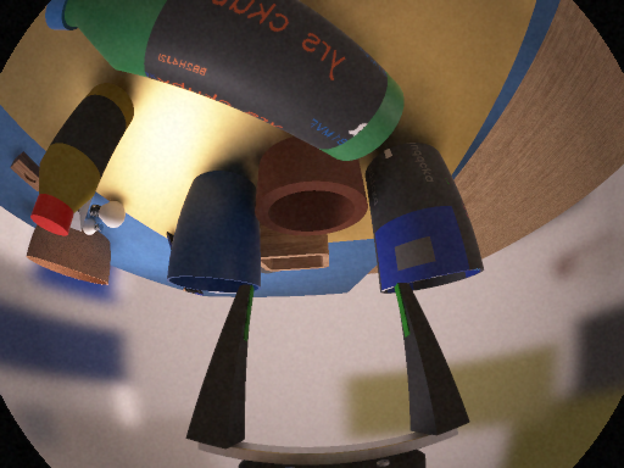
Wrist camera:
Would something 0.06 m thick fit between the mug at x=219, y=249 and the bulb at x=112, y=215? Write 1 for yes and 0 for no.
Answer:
1
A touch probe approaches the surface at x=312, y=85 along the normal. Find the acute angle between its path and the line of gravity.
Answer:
About 17°
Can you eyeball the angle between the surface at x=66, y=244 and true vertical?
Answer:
About 6°
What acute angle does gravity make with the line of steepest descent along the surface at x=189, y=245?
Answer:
About 2°
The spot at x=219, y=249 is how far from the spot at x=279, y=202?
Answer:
About 0.08 m
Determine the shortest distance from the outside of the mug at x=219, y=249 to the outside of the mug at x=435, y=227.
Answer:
About 0.11 m
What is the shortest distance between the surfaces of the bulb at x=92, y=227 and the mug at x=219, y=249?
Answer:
About 0.21 m
